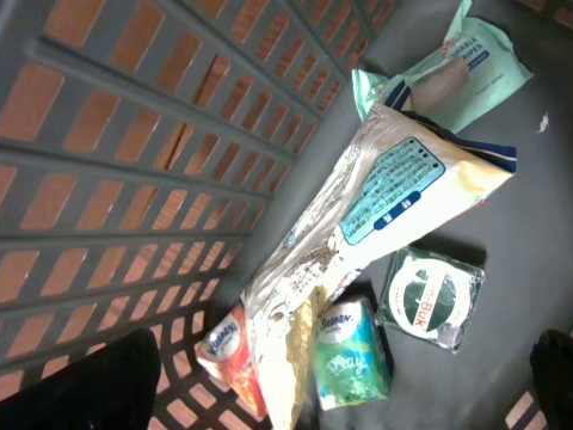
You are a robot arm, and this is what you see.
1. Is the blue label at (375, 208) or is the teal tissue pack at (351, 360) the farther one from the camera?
Looks like the teal tissue pack.
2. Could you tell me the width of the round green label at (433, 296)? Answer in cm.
Around 6.4 centimetres across.
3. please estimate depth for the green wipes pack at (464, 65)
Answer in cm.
The depth is 27.8 centimetres.
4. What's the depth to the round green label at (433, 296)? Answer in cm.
Maybe 27.5 centimetres.
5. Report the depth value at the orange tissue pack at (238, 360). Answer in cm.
Roughly 29.3 centimetres from the viewpoint.
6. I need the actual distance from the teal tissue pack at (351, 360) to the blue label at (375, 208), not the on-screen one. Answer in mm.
Approximately 141 millimetres.
